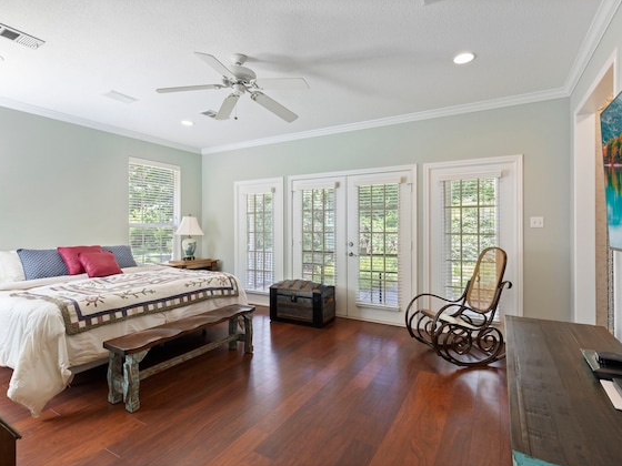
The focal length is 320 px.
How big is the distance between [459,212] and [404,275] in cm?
101

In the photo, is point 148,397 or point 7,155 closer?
point 148,397

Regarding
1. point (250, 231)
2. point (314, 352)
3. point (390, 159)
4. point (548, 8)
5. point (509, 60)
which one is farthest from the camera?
point (250, 231)

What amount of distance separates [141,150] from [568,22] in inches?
203

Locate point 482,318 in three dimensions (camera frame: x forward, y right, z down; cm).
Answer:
(358, 191, 96)

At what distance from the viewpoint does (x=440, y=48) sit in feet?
8.24

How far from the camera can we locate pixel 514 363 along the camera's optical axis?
4.91 ft

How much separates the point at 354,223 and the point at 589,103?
8.61 ft

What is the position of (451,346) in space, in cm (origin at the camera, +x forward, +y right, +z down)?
(306, 134, 108)

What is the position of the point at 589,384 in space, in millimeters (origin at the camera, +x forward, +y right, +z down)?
(1246, 1080, 588)

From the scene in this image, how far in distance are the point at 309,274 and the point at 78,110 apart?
3.61 meters

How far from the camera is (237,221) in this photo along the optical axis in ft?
18.0

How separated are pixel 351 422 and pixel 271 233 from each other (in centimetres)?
340

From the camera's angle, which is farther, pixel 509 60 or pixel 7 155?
pixel 7 155

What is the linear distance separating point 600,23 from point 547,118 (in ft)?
4.55

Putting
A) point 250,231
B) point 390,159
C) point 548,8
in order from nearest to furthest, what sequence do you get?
point 548,8 → point 390,159 → point 250,231

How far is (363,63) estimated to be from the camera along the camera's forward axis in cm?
276

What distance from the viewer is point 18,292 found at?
2.78 metres

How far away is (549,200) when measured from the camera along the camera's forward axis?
11.0 feet

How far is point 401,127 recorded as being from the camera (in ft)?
13.5

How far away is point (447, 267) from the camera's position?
3843 mm

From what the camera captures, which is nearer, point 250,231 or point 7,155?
point 7,155

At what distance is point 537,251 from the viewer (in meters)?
3.41
